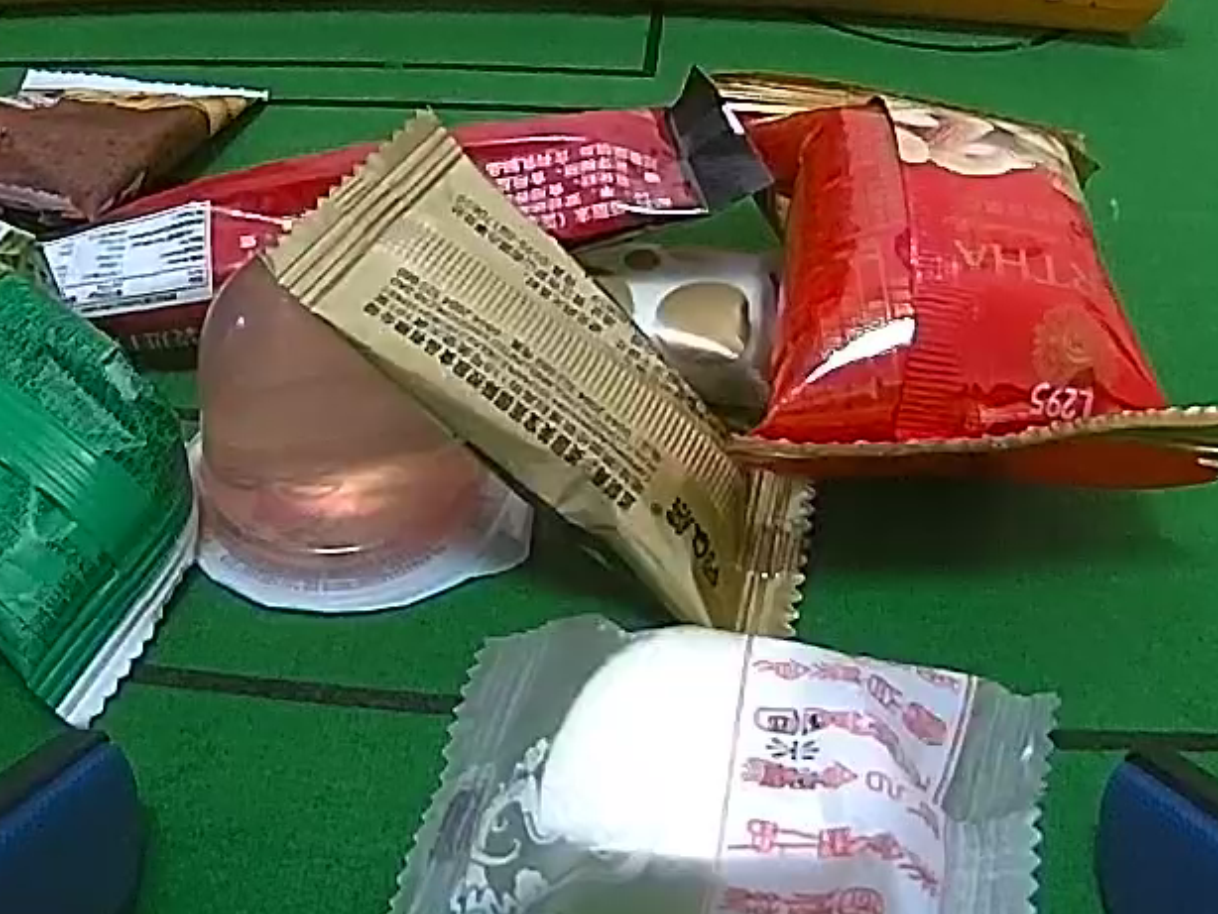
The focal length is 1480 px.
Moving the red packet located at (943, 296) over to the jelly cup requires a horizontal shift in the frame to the left.
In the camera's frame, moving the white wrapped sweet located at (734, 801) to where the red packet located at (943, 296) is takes 29 mm to the right, 51 mm up and 43 mm forward.
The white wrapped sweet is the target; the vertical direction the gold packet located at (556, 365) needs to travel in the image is down.
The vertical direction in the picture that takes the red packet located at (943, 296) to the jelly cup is down.
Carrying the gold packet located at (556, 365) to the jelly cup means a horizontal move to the left in the frame.
